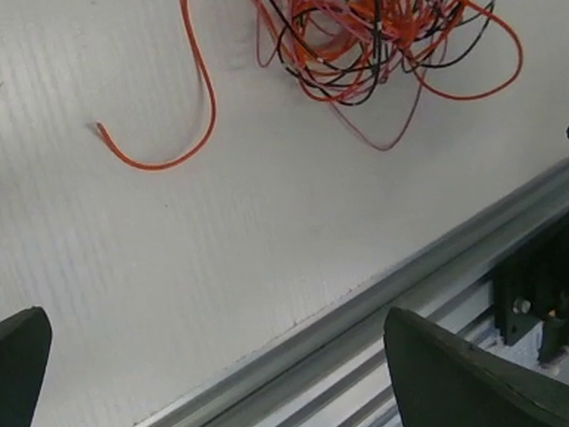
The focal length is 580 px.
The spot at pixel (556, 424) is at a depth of 0.078 meters.
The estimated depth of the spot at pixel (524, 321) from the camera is 0.479 meters.
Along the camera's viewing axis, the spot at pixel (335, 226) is 0.320 meters out.
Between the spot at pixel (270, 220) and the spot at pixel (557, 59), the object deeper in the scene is the spot at pixel (557, 59).
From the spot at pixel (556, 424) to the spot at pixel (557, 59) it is 0.449 meters.
